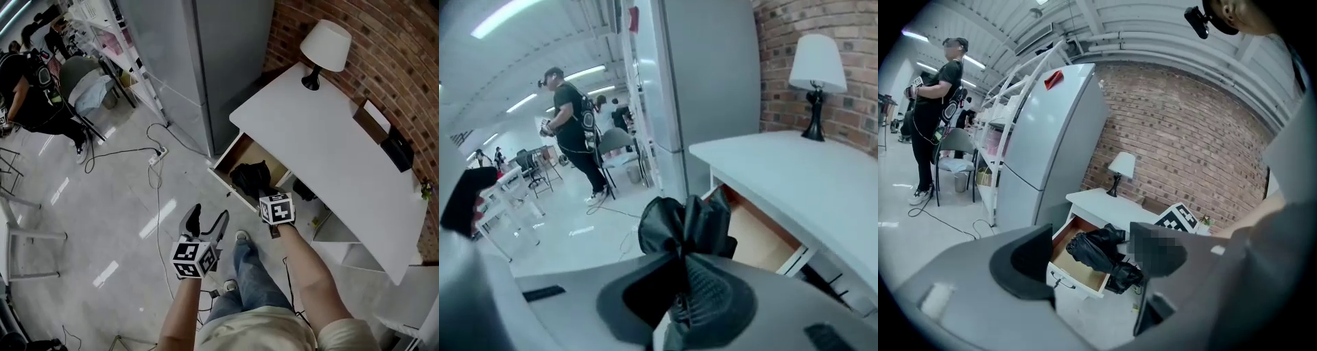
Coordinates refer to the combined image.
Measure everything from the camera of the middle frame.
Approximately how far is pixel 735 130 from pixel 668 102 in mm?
362

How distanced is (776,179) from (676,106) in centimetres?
43.2

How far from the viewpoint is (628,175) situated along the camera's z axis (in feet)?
6.495

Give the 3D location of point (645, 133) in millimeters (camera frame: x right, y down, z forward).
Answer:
(-106, -326, 1015)

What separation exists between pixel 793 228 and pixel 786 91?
0.713 m

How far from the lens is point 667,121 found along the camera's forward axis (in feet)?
1.590

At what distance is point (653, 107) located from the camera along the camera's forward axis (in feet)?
2.032

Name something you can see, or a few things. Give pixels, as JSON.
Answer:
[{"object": "bunched umbrella", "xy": [685, 225]}]

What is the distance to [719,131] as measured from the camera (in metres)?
0.551

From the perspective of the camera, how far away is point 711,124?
1.736 ft

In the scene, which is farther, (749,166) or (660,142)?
(660,142)

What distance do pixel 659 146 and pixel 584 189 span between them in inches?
75.84

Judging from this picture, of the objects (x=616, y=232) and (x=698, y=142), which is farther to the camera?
(x=616, y=232)

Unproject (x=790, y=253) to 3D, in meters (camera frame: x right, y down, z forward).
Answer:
(0.318, 0.193, 0.193)

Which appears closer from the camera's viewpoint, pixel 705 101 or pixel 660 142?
pixel 705 101

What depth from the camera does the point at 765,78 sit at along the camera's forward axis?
49.3 cm

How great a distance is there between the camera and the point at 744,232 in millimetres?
316

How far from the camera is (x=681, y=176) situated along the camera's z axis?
59.8 cm
